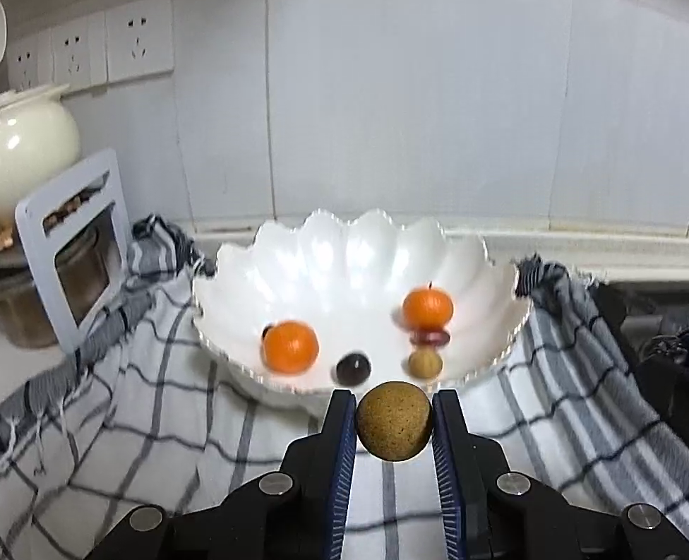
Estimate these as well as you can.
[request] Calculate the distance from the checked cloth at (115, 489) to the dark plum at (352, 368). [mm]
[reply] Roughly 208 mm in a straight line.
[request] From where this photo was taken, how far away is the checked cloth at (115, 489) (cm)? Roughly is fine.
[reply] The camera is 26 cm from the checked cloth at (115, 489).
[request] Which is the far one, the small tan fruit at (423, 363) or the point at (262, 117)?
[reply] The point at (262, 117) is the more distant one.
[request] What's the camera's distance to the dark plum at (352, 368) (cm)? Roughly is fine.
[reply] Around 33 cm.
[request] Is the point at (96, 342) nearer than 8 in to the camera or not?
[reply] no
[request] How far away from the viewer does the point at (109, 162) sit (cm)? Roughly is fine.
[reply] 43 cm.
